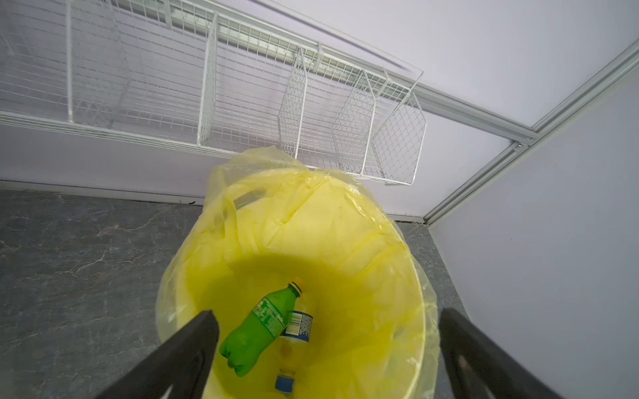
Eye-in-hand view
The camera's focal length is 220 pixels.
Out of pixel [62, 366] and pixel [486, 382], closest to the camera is pixel [486, 382].
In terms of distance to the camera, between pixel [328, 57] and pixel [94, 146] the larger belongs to pixel [94, 146].
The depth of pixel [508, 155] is 636 millimetres.
